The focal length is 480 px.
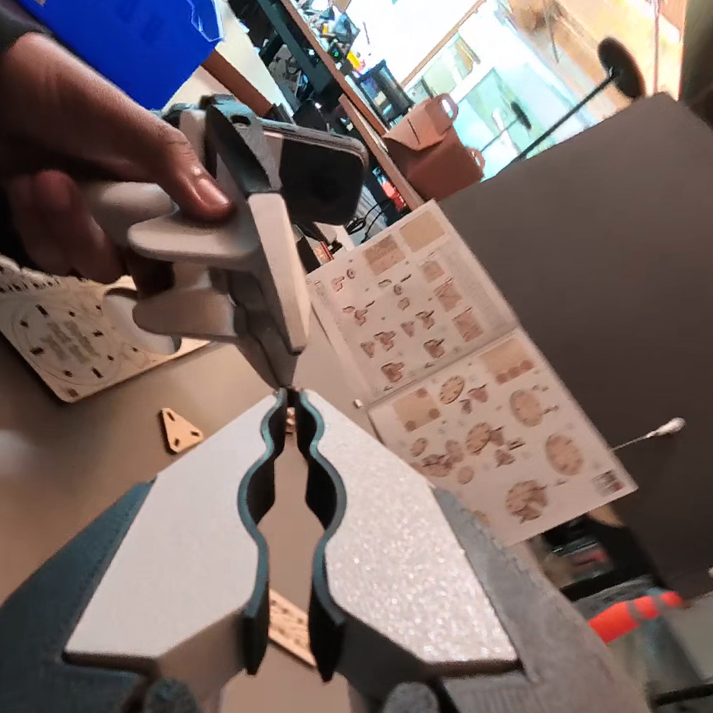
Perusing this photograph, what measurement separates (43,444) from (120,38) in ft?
1.368

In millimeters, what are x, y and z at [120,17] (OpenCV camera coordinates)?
(-208, -284, 441)

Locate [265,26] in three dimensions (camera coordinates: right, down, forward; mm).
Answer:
(-627, -2036, 3377)

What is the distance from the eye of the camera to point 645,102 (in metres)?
0.627

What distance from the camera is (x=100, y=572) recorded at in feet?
0.216

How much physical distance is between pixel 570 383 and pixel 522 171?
0.260 m

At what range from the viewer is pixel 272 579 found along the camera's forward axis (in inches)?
9.66

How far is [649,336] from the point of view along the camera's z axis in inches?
19.92

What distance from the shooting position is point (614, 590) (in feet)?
6.640

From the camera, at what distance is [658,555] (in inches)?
16.59

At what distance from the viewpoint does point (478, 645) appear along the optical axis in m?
0.062

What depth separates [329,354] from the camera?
0.516 m

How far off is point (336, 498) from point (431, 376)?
1.366ft

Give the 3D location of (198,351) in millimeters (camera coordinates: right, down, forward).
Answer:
(-112, -1, 324)

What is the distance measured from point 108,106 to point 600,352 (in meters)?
0.466

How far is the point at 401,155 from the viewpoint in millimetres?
2478
